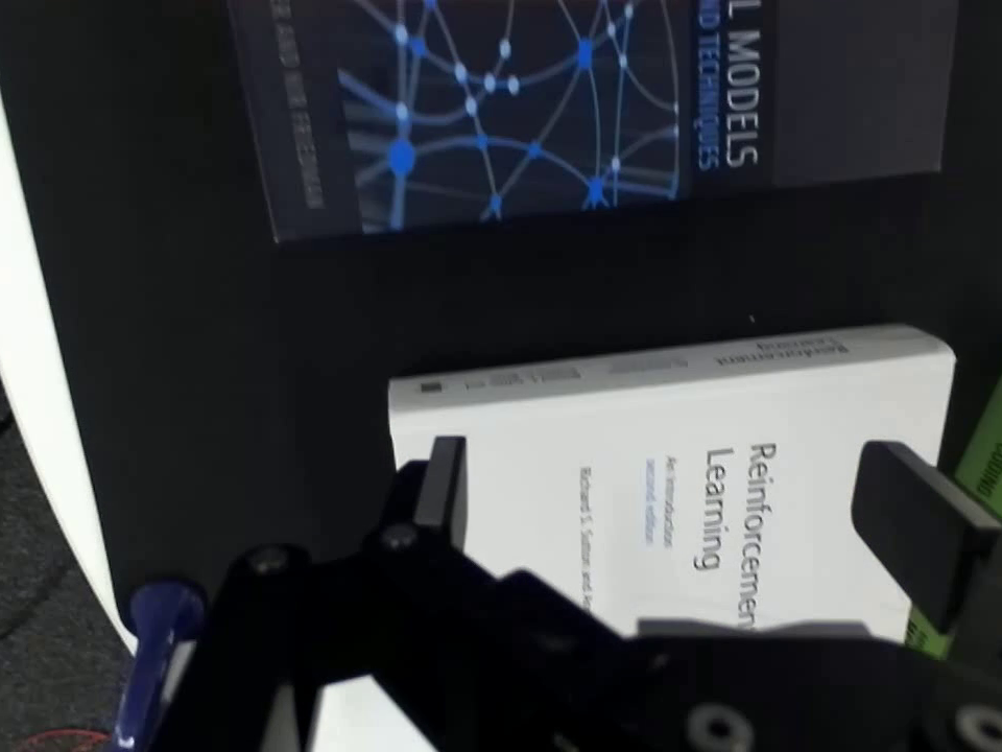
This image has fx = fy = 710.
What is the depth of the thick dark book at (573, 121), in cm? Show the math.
Physical size ≈ 23.5 cm
Endpoints: (252, 121), (944, 121)
Size in the image = 944 - 252 = 692 px
Depth = focal length × physical size / size in the image = 710 × 23.5 / 692 = 24.1 cm
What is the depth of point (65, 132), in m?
0.26
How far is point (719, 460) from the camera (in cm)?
29.9
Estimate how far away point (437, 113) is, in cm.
22.7
